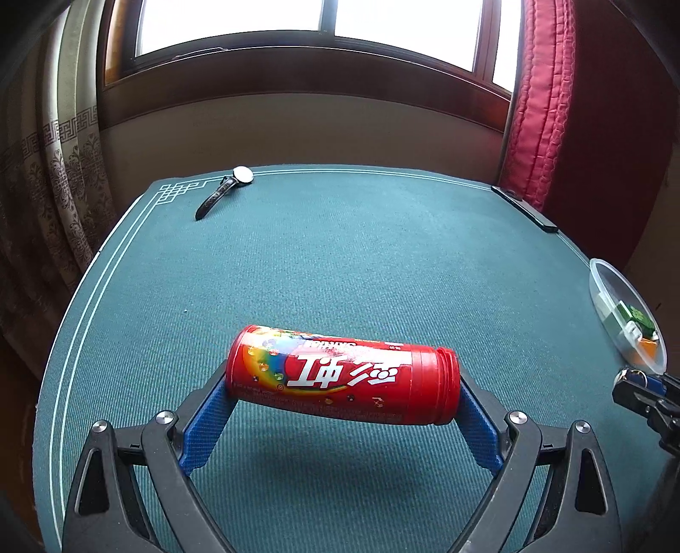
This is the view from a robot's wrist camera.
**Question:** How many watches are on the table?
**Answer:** One

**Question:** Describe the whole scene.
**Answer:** A gripper with blue pads holds a red cylindrical container over a table with a green covering. A watch, a dark flat object and a clear plastic container with colourful items sit around the table, and part of another dark device shows at the right edge. Behind the table are a window and curtains.

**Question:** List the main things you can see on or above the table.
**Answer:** Red cylindrical container, gripper, watch, dark flat object, clear plastic container with small items

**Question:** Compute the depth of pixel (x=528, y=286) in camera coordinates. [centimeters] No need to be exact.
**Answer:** 23 cm.

